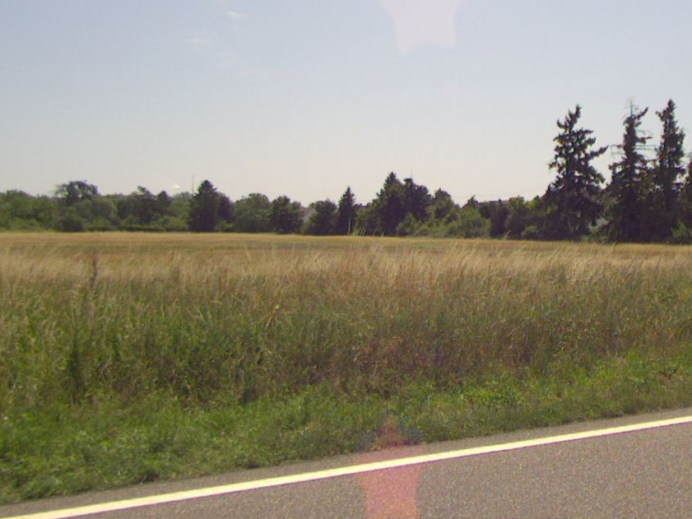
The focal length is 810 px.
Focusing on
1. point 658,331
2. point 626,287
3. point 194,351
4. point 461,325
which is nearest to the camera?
point 194,351

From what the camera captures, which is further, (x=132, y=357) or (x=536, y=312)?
(x=536, y=312)

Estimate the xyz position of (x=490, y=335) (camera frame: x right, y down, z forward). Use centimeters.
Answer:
(139, 69, 766)

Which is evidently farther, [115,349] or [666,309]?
[666,309]

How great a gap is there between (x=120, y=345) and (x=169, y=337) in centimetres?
39

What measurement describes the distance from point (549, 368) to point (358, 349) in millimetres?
1769

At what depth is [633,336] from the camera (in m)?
8.07

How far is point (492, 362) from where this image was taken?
738cm

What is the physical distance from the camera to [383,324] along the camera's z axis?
7614mm

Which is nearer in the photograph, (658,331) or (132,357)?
(132,357)

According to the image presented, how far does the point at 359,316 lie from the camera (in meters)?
7.87

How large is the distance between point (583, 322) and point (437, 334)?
1.98 m

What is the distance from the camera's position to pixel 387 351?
24.1 feet

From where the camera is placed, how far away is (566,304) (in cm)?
810

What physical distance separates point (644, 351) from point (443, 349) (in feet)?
6.86

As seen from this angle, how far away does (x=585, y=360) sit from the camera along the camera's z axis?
25.2ft

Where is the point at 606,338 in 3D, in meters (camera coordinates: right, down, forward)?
(2.74, 0.80, 8.31)

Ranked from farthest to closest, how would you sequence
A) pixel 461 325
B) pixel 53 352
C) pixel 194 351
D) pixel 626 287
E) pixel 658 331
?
pixel 626 287 > pixel 658 331 > pixel 461 325 > pixel 194 351 > pixel 53 352

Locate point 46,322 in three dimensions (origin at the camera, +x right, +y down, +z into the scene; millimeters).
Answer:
(-2435, 488, 7044)

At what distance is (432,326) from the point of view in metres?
7.47

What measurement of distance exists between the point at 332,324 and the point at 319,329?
0.13 m

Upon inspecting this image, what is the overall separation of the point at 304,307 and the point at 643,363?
3455mm

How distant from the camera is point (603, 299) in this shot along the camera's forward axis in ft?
28.3
